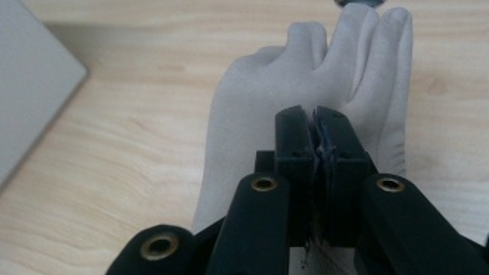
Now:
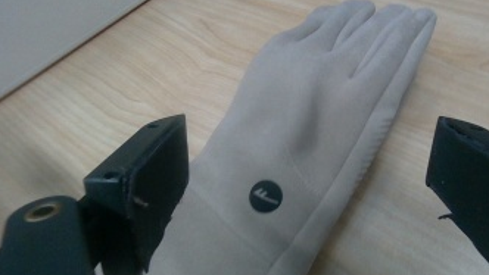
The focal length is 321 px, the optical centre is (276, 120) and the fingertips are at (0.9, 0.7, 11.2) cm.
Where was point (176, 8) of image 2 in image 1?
[97, 111]
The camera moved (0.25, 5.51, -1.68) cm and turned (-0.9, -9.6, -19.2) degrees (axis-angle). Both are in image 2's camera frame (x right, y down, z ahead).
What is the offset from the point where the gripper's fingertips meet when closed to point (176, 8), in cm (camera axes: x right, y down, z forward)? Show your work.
Same point in image 1: (97, 111)
Lens distortion: small
Corrected for the turn = (97, 111) rotated by (0.9, 9.6, 19.2) degrees = (173, 61)
Shift in y = 61 - 8 = 53 px
Pixels from centre = 61 - 120 = -59 px
Depth = (focal length * move down - pixels from centre * move ahead) / shift = (321 * 5.51 - (-59) * (-1.68)) / 53 = (1768.71 - 99.12) / 53 = 1669.59 / 53 = 31.5 cm
Right of the camera = (x - centre x) * depth / focal length = (176 - 276) * 31.5 / 321 = -9.8 cm
Down from the camera = (y - centre y) * depth / focal length = (8 - 120) * 31.5 / 321 = -11.0 cm
Offset = (right, down, depth) - fingertips = (-9.8, -11.0, 31.5) - (0.9, 0.7, 11.2) = (-10.7, -11.7, 20.3) cm
Would the fingertips close on that exact spot? no
